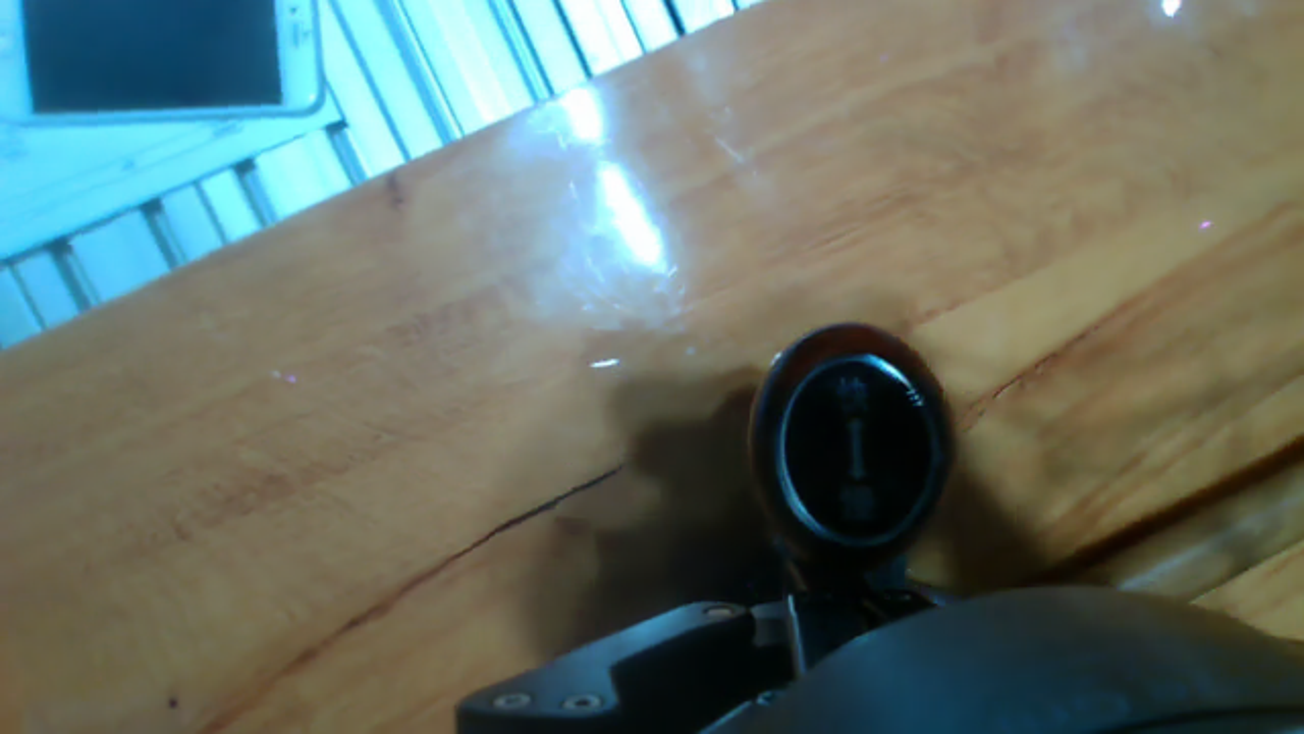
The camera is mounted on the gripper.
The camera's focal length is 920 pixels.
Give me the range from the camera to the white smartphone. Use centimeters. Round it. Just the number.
40

